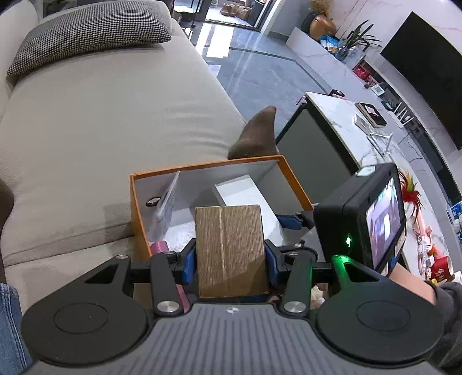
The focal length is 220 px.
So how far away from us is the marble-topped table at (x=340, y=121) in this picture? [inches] Roughly 28.2 inches.
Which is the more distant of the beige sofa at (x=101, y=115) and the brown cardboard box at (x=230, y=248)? The beige sofa.
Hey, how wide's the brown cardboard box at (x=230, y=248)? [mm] Roughly 40 millimeters.
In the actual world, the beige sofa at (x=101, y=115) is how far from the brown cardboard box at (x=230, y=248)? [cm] Roughly 38.4 centimeters.
